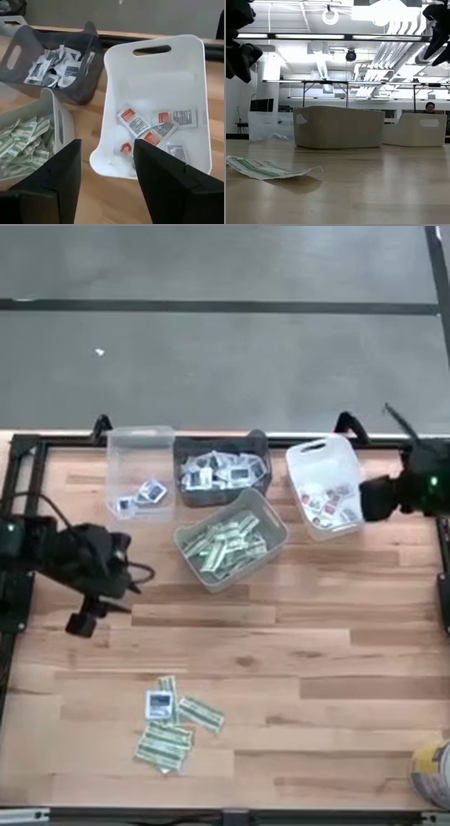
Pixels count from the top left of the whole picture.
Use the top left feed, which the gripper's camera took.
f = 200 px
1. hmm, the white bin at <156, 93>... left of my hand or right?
right
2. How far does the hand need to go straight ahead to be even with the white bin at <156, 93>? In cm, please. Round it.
24
